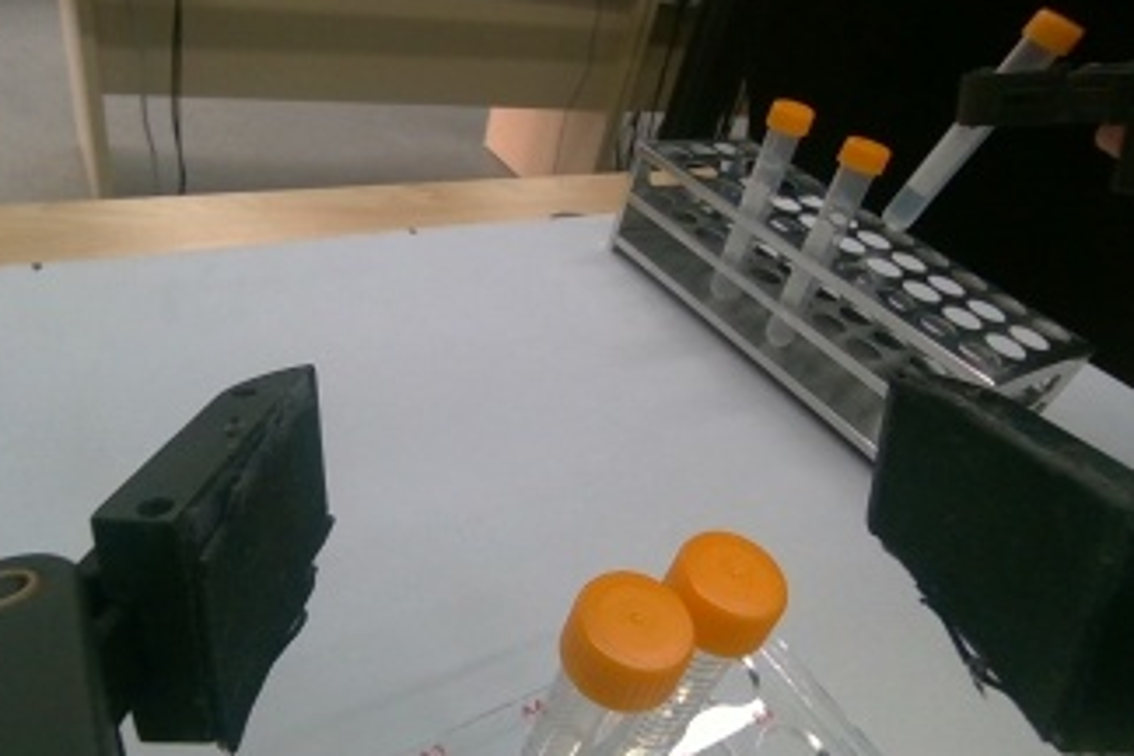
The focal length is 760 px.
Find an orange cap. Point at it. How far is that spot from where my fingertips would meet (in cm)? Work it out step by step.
Where the fingertips would meet: at (588, 415), depth ≈ 11.2 cm
Orange cap: at (628, 631), depth ≈ 12.2 cm
Forward = object depth - fingertip depth = 12.2 - 11.2 = 1.0 cm
Right of the fingertips ≈ 0.7 cm
Down from the fingertips ≈ 3.5 cm
Straight-line distance = √(forward² + right² + down²) = √(1.0² + 0.7² + 3.5²) = 3.7 cm
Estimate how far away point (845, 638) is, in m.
0.289
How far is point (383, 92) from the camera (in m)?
1.600
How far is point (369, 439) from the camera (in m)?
0.321
